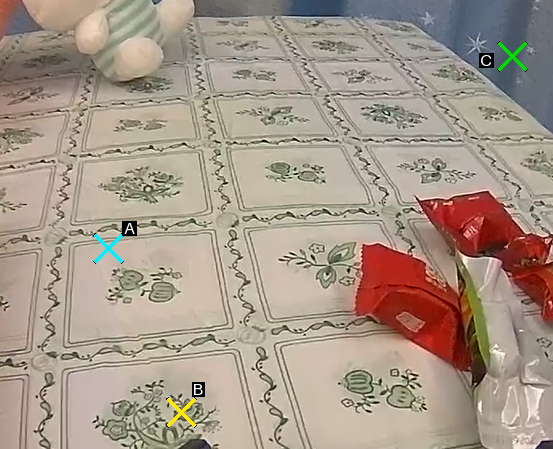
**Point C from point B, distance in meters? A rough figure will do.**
0.76 m

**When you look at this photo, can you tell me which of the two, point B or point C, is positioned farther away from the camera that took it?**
Point C

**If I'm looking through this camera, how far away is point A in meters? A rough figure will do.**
0.32 m

